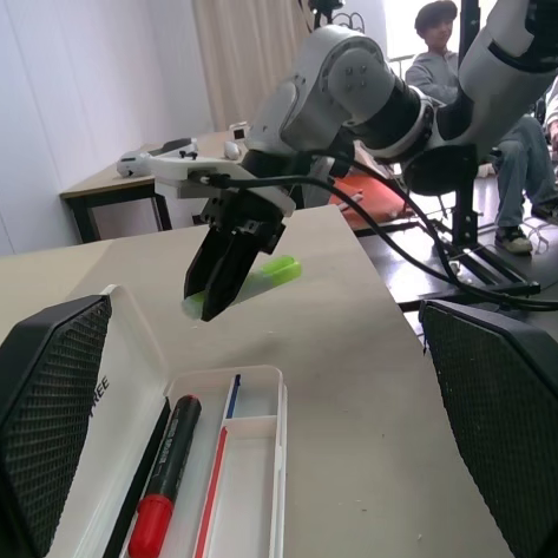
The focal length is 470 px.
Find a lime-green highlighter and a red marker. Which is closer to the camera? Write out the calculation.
Lime-green highlighter: pixel (277, 271), depth ≈ 38.1 cm
Red marker: pixel (157, 504), depth ≈ 24.0 cm
Compare the depths: 24.0 < 38.1
Closer to the camera: red marker
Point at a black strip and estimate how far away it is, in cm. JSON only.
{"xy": [152, 445], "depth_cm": 29.4}
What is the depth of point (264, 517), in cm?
23.2
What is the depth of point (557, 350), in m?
0.07
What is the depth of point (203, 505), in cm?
24.6
